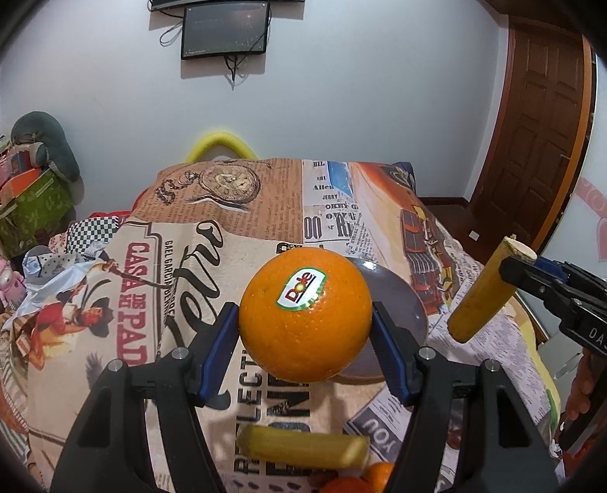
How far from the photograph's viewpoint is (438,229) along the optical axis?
46.7 centimetres

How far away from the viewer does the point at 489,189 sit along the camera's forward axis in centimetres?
157.9

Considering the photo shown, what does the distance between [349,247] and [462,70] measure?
1.784 metres

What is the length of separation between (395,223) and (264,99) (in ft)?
3.207

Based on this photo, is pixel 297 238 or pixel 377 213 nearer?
pixel 297 238

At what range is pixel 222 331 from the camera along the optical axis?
0.085m

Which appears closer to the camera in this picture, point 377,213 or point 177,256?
point 177,256

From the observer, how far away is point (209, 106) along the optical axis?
95.8 cm

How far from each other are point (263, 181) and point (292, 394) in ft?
1.345

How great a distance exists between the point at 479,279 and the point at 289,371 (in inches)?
6.35

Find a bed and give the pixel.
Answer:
(234, 235)

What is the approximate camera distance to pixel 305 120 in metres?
1.144

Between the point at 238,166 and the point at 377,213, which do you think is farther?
the point at 238,166

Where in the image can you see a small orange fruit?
[379, 474]

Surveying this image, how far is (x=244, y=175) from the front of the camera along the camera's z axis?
0.490m

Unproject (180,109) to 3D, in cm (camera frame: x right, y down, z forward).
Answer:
(-60.3, -66.8, 91.5)

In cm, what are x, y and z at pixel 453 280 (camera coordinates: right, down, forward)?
(24.8, 5.7, 33.6)

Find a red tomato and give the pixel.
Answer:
[346,488]

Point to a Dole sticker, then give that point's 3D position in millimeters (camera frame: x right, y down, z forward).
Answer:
[300,291], at (-1, 17, 90)

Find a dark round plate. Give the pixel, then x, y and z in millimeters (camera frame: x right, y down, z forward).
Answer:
[397,305], at (126, 79, 297)

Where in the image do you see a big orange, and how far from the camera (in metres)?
[304, 316], 0.085 metres

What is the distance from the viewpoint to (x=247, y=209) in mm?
427

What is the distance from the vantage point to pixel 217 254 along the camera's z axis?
0.328m
